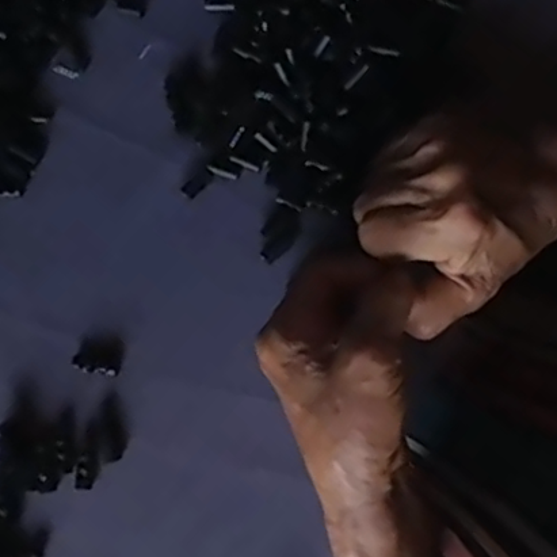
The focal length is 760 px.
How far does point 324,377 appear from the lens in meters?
0.321

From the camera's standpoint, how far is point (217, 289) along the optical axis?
1.356 ft

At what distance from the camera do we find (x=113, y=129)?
16.77 inches

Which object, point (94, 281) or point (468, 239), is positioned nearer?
point (468, 239)

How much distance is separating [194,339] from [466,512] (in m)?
0.161

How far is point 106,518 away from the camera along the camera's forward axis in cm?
40.6

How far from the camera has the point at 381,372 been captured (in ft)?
1.021

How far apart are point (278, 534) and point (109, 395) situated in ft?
0.375

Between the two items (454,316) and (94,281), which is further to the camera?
(94,281)

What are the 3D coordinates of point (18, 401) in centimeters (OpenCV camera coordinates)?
(-13.8, 6.4, 41.3)

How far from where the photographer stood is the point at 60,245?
422 mm

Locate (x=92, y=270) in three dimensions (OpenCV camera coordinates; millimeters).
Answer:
(-101, -5, 419)

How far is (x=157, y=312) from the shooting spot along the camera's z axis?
0.414 meters

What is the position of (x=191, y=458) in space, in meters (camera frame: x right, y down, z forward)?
(-0.046, 0.094, 0.412)

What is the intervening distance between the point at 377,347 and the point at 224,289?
0.400ft

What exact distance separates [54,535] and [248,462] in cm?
10.5

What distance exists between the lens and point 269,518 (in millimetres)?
409

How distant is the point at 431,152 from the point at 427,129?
0.62 inches

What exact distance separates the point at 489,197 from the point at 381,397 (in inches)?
4.00

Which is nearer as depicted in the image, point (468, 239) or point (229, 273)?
point (468, 239)

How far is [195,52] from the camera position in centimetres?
42.7
